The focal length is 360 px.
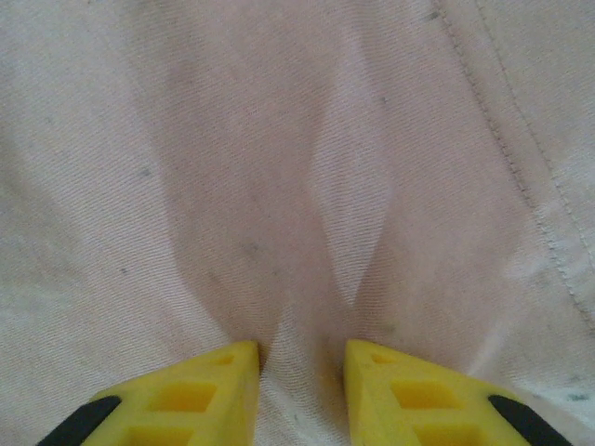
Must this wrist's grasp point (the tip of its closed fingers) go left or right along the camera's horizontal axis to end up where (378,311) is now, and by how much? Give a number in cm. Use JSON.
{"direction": "right", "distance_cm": 1.9}

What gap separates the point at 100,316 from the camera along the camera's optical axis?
9.7 centimetres

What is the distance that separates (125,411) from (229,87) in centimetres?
6.8

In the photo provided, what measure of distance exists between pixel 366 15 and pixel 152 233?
0.237 feet

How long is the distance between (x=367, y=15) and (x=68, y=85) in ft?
0.237

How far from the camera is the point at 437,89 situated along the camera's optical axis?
0.265ft

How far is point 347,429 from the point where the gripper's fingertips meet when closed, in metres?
0.025

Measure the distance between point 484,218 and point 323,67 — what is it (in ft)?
0.169

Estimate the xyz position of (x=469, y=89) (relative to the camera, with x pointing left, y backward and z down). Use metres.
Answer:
(-0.038, -0.080, -0.029)

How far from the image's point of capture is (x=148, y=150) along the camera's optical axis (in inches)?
3.47

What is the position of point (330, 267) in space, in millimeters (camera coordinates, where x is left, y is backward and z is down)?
(-7, -90, 12)

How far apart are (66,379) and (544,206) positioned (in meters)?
0.133

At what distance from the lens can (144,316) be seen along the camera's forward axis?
96mm

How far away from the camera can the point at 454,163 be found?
83mm

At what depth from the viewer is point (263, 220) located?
89 mm

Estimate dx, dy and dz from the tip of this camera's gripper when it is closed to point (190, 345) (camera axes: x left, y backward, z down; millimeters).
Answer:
(30, -3, -2)

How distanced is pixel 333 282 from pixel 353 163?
3.0 centimetres

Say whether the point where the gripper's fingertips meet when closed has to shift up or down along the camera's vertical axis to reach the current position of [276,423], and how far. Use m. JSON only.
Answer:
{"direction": "down", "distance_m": 0.020}

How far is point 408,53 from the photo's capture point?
80mm

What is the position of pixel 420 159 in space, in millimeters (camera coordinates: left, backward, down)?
(-28, -84, -14)

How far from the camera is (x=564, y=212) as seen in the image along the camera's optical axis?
8.3cm

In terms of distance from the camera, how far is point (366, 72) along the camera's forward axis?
3.20 inches
